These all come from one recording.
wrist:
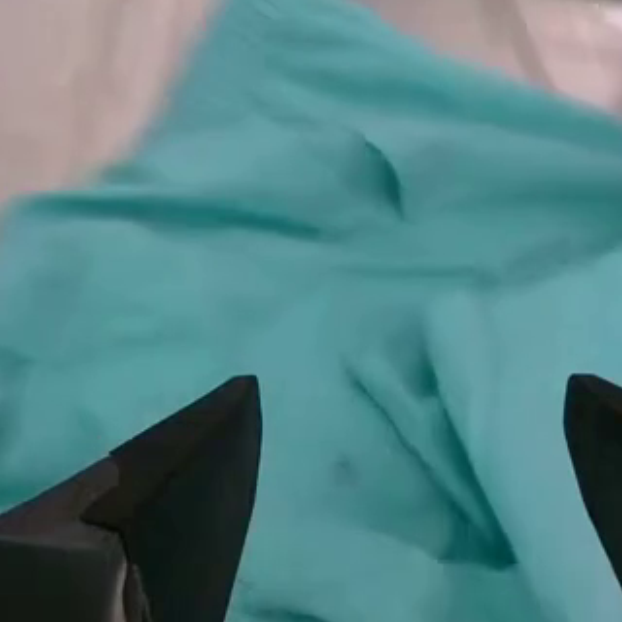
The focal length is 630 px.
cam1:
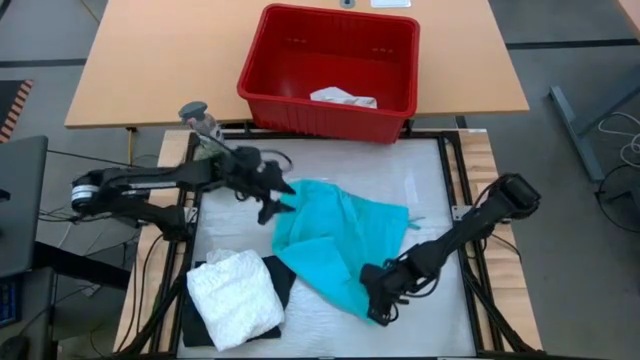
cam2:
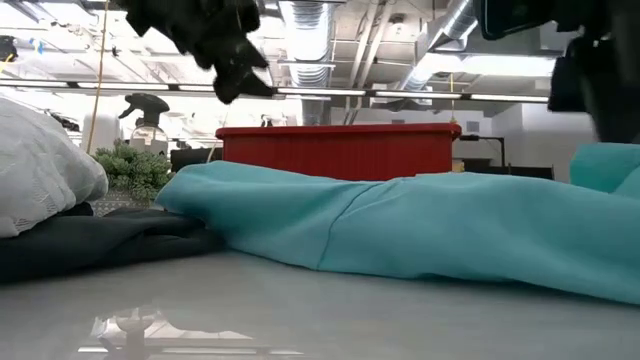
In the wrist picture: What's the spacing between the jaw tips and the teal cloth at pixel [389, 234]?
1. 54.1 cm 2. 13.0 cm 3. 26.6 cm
3
